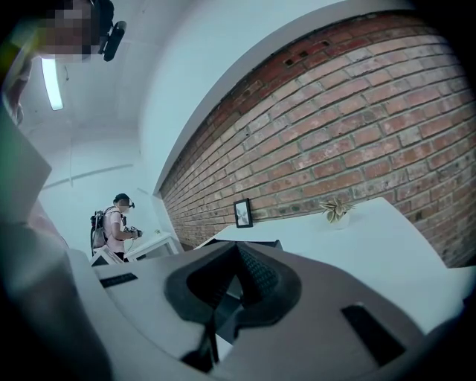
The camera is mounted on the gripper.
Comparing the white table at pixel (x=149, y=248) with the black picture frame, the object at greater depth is the white table.
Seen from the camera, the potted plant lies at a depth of 22.8 centimetres.
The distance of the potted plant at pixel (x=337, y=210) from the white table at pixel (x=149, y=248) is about 157.4 centimetres.
